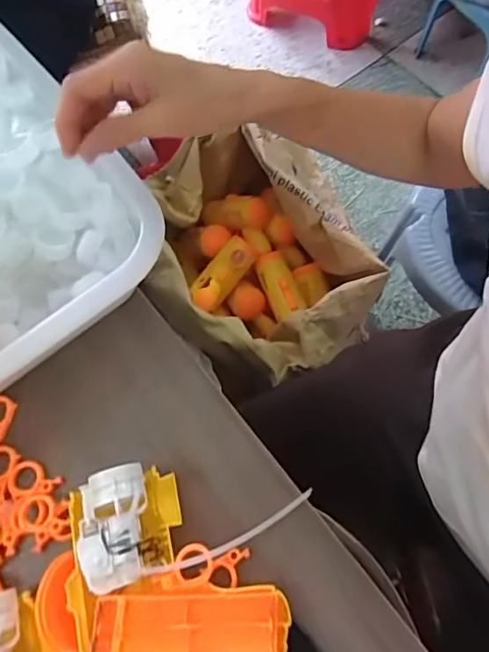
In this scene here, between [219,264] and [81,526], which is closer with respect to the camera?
[81,526]

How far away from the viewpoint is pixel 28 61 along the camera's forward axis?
43.6 centimetres

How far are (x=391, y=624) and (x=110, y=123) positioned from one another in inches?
14.77

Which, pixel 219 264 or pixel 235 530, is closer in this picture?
pixel 235 530

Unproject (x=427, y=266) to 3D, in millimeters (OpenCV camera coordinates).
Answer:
(283, -94, 757)

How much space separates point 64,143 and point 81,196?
0.268ft

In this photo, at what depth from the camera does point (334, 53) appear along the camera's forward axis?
146.0cm

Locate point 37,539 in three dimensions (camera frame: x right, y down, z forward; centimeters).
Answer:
(-13.9, 14.1, 38.6)

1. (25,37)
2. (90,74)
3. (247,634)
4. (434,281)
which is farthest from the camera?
(25,37)

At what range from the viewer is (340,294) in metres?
0.711

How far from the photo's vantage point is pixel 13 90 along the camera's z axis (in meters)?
0.430

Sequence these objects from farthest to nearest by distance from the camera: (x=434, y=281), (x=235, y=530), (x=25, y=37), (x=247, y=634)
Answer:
(x=25, y=37) → (x=434, y=281) → (x=235, y=530) → (x=247, y=634)

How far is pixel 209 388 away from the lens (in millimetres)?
419

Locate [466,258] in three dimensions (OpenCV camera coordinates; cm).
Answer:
(34.1, -10.6, 74.4)

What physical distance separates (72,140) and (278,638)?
334mm

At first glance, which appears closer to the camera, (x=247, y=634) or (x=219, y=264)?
(x=247, y=634)

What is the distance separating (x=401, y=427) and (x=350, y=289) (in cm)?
22.3

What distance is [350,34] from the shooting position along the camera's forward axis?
1.462m

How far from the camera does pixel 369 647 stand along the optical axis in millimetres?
357

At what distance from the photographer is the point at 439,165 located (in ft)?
1.301

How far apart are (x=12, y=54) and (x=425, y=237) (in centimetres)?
59.9

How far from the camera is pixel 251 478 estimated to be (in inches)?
15.53

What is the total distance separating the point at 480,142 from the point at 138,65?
0.727 feet
